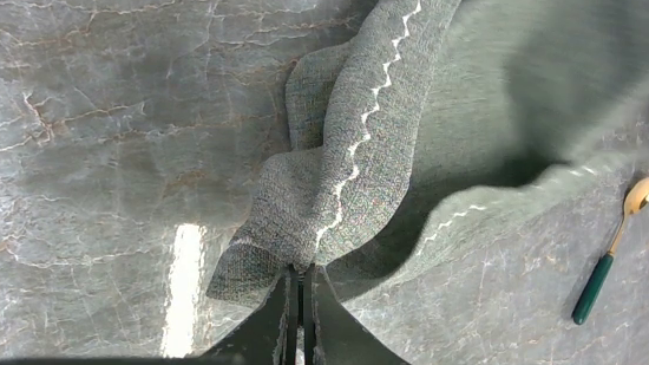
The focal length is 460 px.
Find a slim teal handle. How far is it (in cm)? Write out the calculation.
Position in the image: (585, 304)
Edges: (576, 322), (610, 254)
Apparent span = √((610 - 576)² + (322 - 254)²) = 76 px
Physical span ≈ 8.4 cm
Distance = focal length · physical span / apparent span = 460 · 8.4 / 76 = 50.8 cm
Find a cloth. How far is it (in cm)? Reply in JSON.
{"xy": [509, 47], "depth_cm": 33.4}
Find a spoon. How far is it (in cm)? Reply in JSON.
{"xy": [640, 195], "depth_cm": 50.1}
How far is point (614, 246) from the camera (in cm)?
52.0
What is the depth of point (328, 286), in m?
0.124
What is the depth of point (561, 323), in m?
0.490
